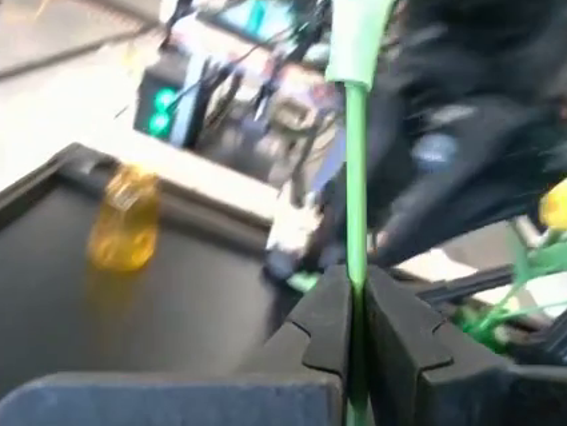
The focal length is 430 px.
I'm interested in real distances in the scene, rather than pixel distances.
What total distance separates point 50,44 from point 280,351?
11.790 feet

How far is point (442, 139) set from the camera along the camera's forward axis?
0.184 metres

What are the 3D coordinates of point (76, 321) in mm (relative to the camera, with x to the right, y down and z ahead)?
(-191, 100, 414)

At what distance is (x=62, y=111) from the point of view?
2.452 metres

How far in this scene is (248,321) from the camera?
483mm

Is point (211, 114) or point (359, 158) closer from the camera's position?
point (359, 158)

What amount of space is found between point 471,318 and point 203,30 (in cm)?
134.0

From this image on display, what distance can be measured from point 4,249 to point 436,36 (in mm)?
453

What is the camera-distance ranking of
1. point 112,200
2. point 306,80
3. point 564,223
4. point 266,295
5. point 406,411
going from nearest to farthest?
point 406,411 < point 564,223 < point 112,200 < point 266,295 < point 306,80

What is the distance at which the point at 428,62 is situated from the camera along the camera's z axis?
18.9 cm

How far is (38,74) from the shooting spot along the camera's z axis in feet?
8.801

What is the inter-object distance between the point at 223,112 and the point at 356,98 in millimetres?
2571

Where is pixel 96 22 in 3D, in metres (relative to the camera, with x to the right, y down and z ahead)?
(-1.585, -1.629, 3.794)

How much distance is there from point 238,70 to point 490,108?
1424 millimetres

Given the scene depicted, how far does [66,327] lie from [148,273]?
106 mm

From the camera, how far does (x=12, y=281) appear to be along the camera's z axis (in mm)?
426

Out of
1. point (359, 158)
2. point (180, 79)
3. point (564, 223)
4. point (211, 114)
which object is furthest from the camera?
point (211, 114)

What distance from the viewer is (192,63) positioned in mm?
1521

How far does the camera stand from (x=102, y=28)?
12.076 ft

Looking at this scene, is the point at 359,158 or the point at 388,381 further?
the point at 359,158

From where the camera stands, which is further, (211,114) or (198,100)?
(211,114)

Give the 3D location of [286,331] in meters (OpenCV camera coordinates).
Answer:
(0.001, 0.019, 0.070)

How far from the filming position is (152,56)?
11.913 ft
